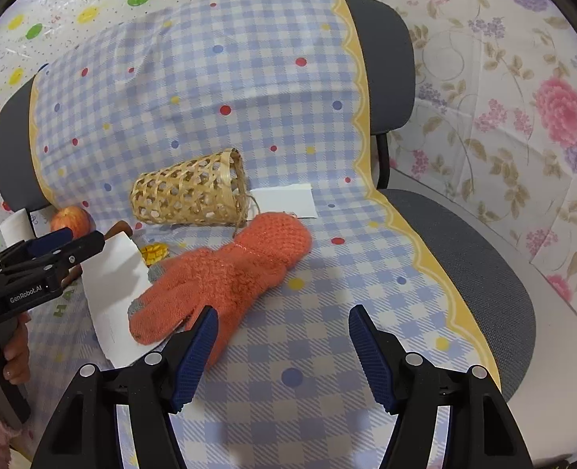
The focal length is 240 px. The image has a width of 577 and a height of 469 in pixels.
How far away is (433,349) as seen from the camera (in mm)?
151

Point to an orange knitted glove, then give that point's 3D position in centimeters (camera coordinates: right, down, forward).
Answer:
(224, 276), at (-4.8, 3.1, 17.7)

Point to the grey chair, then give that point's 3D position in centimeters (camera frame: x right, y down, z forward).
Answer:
[477,256], at (22.1, 2.2, 22.0)

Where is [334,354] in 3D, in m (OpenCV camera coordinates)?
(0.034, 0.087, 0.160)

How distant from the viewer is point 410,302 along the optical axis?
0.190 m

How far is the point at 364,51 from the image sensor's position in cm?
27.9

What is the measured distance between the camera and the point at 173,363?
0.068m

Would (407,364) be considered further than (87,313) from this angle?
No

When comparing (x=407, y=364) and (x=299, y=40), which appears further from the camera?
(x=299, y=40)

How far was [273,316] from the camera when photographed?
7.40 inches

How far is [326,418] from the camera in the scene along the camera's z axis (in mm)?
122

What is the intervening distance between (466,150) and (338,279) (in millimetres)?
378

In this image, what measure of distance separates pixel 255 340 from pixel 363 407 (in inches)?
3.70

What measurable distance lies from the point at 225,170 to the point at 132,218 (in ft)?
0.759

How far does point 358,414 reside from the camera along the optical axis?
12.2 centimetres

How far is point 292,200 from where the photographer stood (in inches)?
13.65

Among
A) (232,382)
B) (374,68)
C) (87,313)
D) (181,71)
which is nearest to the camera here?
(232,382)

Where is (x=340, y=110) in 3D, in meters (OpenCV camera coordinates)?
(0.078, -0.185, 0.322)

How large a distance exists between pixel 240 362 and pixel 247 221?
0.611 ft
